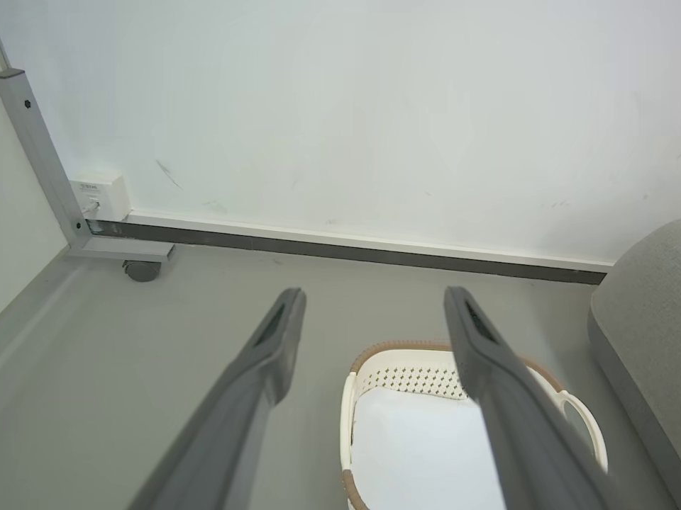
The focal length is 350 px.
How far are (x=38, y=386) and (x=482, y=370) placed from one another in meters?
0.72

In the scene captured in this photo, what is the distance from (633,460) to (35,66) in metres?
1.24

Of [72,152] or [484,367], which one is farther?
[72,152]

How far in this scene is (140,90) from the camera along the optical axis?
662 mm

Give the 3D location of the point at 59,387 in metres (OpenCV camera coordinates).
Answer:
(-0.443, 0.209, 0.552)

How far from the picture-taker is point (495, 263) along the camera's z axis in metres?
0.83

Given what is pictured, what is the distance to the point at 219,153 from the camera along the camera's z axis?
724mm

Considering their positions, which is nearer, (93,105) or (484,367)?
(484,367)

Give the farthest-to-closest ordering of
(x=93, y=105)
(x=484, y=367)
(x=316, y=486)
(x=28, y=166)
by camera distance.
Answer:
1. (x=93, y=105)
2. (x=28, y=166)
3. (x=316, y=486)
4. (x=484, y=367)

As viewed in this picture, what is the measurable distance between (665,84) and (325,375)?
0.81 metres

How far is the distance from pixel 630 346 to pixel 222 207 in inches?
32.71

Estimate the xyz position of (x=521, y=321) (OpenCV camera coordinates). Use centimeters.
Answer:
(40.3, 14.8, 73.4)

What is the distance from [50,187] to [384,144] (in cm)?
60.3

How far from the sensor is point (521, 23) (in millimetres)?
545

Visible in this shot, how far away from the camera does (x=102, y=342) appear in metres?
0.63

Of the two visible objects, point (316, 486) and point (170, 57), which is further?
point (170, 57)

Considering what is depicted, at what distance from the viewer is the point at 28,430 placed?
0.49 metres

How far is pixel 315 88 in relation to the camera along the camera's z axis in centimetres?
63.6

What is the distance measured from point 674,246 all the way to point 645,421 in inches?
10.86

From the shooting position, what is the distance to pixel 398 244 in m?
0.82

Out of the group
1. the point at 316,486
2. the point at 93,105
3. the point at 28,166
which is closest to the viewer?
the point at 316,486

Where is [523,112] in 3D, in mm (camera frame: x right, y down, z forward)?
(343, -267, 626)

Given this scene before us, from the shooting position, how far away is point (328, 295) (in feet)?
2.48
